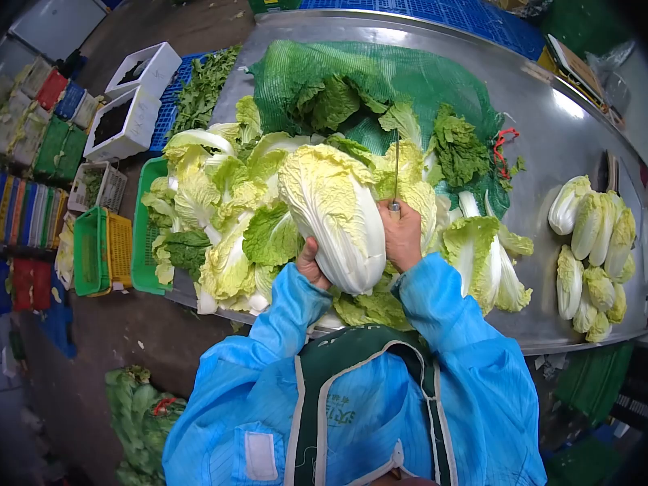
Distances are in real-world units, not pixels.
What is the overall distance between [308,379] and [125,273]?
159.3 cm

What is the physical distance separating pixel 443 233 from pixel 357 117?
35.3 centimetres

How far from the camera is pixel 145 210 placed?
2.877 feet

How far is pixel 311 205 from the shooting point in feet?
1.04

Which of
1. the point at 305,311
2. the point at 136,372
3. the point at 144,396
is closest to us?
the point at 305,311

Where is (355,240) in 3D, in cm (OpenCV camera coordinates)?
(3.9, -0.4, 31.6)

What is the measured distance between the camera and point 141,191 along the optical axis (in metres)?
0.86

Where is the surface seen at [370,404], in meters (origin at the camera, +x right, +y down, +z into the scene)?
(0.045, 0.150, 0.196)

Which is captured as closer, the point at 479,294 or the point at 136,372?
the point at 479,294

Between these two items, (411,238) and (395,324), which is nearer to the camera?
(411,238)

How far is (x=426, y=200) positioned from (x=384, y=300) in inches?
9.15

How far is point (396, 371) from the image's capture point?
26.6cm

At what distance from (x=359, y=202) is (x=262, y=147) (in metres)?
0.32

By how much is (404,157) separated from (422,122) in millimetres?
168

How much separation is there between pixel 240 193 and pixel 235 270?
17.2 cm

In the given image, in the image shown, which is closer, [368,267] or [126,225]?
[368,267]

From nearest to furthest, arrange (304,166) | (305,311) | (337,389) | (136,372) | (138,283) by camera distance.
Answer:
(337,389)
(304,166)
(305,311)
(138,283)
(136,372)

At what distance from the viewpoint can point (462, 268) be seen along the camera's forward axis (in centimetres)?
52.5

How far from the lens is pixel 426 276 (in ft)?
1.08

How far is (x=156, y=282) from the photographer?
888 millimetres

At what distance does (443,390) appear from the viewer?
0.772 ft

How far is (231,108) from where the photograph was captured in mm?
640

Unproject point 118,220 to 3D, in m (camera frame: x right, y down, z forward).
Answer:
(-1.318, -0.148, 1.201)
